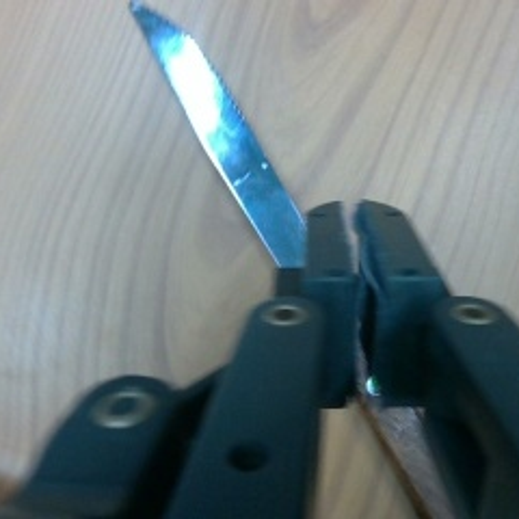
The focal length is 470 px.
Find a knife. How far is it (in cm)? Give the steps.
Location: (221, 135)
Edge pixels: (202, 142), (243, 118)
Size in pixels = √((243 − 202)² + (142 − 118)²) = 48 px
Real size ≈ 1.5 cm
Depth = focal length × real size / size in pixels = 470 × 1.5 / 48 = 14.7 cm
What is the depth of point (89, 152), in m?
0.151
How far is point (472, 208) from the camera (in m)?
0.154
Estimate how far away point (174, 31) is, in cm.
15.5
